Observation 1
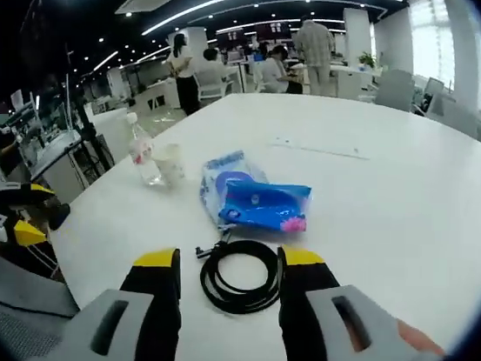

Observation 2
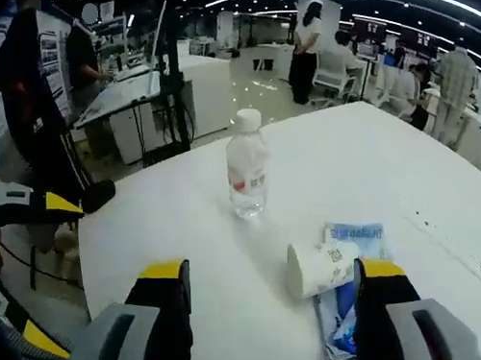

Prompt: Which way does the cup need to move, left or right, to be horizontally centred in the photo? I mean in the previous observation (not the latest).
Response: right

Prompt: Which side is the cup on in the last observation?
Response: right

